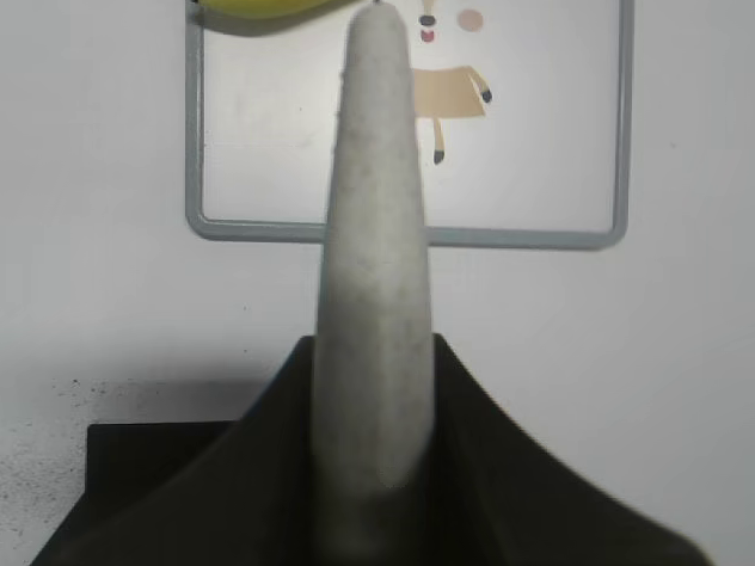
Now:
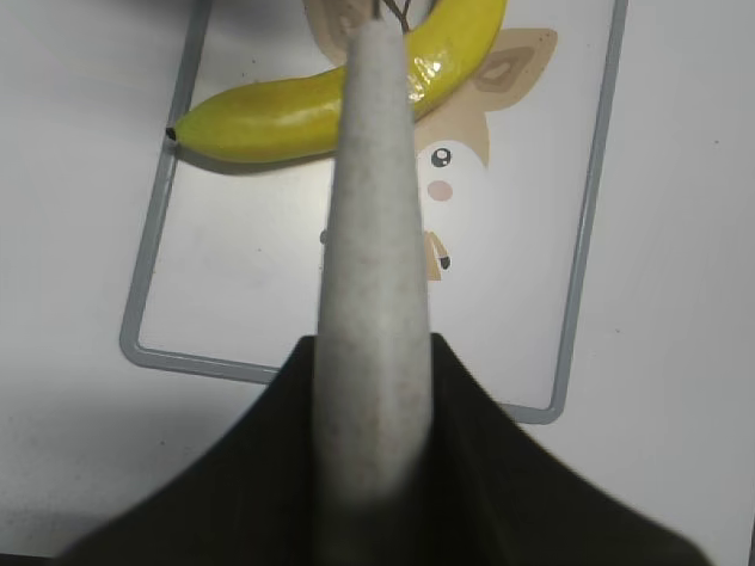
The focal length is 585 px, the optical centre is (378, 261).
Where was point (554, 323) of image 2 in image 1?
[608, 143]
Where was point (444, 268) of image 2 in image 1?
[487, 101]
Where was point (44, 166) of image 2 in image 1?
[79, 54]
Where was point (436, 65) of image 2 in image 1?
out of view
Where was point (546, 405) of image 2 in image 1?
[608, 227]
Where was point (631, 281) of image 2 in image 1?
[683, 90]
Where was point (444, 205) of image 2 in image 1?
[477, 35]
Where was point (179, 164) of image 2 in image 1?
[207, 32]
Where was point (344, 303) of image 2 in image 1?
moved
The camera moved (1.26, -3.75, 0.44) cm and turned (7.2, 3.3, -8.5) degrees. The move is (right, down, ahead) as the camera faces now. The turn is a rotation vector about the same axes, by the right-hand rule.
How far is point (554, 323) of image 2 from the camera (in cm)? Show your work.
Match in image 1: (608, 143)
Lens distortion: small
Corrected for the turn = (608, 143) rotated by (-7.2, -3.3, 8.5) degrees = (576, 251)
Disparity in y = 251 - 323 = -72 px
Pixels from centre = 251 - 261 = -10 px
Depth = (focal length × move down - pixels from centre × move ahead) / disparity = (585 × (-3.75) - (-10) × 0.44) / (-72) = (-2193.75 - (-4.4)) / (-72) = -2189.35 / (-72) = 30.4 cm
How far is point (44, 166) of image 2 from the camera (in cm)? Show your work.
Match in image 1: (79, 54)
Lens distortion: small
Corrected for the turn = (79, 54) rotated by (-7.2, -3.3, 8.5) degrees = (77, 85)
Disparity in y = 85 - 166 = -81 px
Pixels from centre = 85 - 261 = -176 px
Depth = (focal length × move down - pixels from centre × move ahead) / disparity = (585 × (-3.75) - (-176) × 0.44) / (-81) = (-2193.75 - (-77.44)) / (-81) = -2116.31 / (-81) = 26.1 cm
